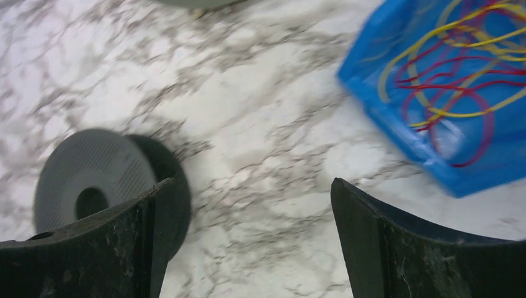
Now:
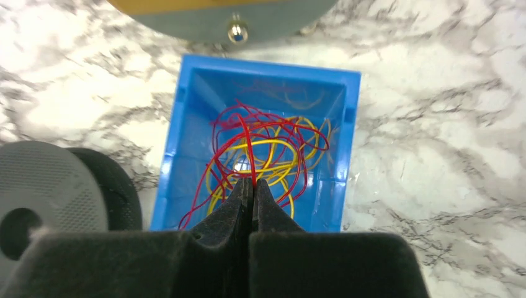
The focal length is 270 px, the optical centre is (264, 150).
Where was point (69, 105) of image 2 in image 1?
[112, 101]
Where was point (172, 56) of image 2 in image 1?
[187, 32]
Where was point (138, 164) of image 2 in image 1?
[176, 138]
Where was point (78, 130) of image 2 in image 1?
[121, 121]
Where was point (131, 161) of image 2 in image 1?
[170, 136]
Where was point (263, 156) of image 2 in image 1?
hidden
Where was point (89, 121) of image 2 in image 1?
[129, 110]
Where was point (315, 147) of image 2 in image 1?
hidden
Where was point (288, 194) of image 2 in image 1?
hidden
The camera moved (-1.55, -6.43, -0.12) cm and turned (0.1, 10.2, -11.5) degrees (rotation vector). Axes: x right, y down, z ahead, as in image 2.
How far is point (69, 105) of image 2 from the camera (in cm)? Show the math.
Same point in image 1: (112, 101)
Lens distortion: small
Without the rotation = (112, 101) rotated by (-0.1, -10.2, 11.5) degrees = (57, 57)
Shift in y = 57 - 105 = -48 px
Pixels from centre = 57 - 150 = -93 px
Depth = (focal length · move down - pixels from centre · move ahead) / shift = (270 · (-6.43) - (-93) · (-0.12)) / (-48) = (-1736.1 - 11.16) / (-48) = -1747.26 / (-48) = 36.4 cm
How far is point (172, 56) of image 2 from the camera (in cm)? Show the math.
Same point in image 1: (187, 32)
Lens distortion: small
Without the rotation = (187, 32) rotated by (-0.1, -10.2, 11.5) degrees = (160, 7)
Shift in y = 7 - 56 = -49 px
Pixels from centre = 7 - 150 = -143 px
Depth = (focal length · move down - pixels from centre · move ahead) / shift = (270 · (-6.43) - (-143) · (-0.12)) / (-49) = (-1736.1 - 17.16) / (-49) = -1753.26 / (-49) = 35.8 cm
